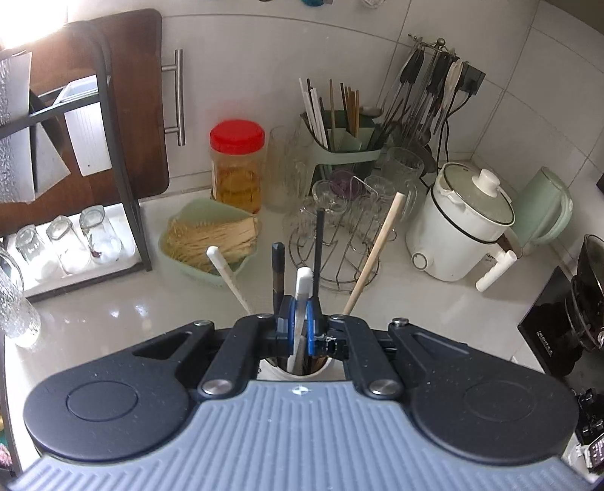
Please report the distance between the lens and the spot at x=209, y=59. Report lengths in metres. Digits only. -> 0.370
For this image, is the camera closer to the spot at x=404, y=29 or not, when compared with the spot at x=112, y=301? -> no
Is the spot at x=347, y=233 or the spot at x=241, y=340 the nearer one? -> spot at x=241, y=340
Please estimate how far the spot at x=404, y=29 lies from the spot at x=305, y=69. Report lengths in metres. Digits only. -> 0.256
